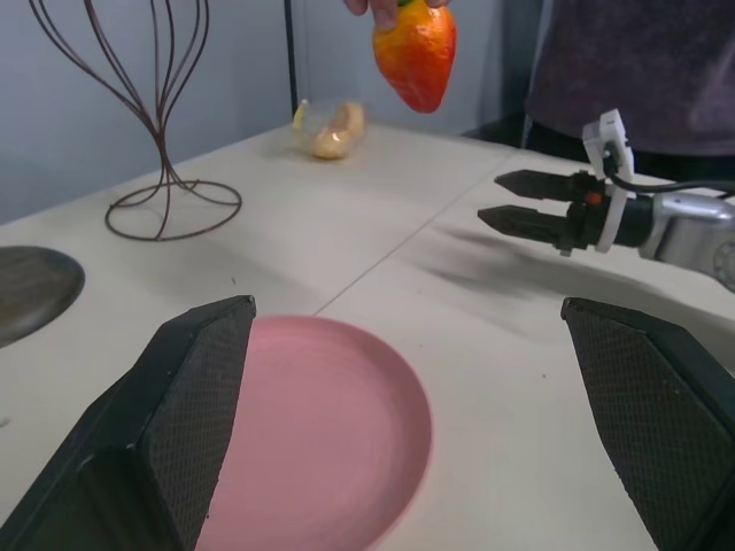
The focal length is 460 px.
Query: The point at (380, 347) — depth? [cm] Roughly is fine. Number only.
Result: 33
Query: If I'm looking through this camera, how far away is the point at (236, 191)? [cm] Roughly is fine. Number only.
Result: 59
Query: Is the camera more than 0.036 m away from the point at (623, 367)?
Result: Yes.
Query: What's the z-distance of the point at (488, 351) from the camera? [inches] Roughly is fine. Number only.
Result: 14
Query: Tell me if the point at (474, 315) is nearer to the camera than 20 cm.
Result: No.
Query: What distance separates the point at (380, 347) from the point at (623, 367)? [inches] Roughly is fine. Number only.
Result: 10
